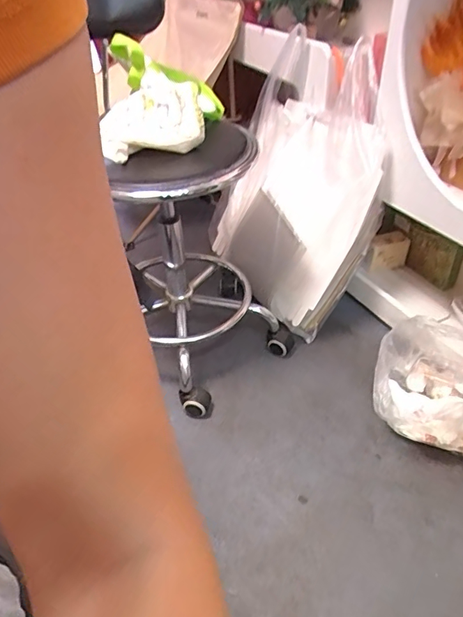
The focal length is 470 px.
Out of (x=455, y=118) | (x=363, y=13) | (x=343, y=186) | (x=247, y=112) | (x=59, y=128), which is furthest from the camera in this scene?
(x=247, y=112)

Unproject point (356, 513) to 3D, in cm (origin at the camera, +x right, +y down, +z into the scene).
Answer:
(22.4, 36.7, 84.4)

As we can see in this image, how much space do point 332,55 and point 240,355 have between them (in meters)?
0.755

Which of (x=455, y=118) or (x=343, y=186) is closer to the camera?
(x=455, y=118)

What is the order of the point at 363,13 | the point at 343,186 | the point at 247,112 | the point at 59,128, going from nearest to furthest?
the point at 59,128, the point at 343,186, the point at 363,13, the point at 247,112

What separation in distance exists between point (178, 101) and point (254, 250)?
497 millimetres

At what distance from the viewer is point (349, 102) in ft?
3.296

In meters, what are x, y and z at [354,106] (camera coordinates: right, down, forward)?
(0.264, -0.432, 1.006)

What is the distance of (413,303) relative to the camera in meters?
1.243

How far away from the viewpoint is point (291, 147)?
1258mm

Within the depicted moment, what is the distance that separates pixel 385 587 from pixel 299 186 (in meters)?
0.917

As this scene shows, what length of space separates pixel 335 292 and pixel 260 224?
0.265 m

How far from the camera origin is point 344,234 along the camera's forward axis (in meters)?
1.086

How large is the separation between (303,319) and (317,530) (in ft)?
1.612

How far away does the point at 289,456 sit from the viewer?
3.125 feet

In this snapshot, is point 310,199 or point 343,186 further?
point 310,199

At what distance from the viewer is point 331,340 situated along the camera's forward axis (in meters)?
1.196

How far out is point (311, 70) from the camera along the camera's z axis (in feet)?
3.794

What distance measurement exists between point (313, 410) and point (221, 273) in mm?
487

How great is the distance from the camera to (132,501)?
0.154 meters

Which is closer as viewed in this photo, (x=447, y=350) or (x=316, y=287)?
(x=447, y=350)

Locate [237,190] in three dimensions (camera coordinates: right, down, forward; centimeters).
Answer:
(1.9, -34.5, 137.7)

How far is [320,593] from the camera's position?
2.483 ft
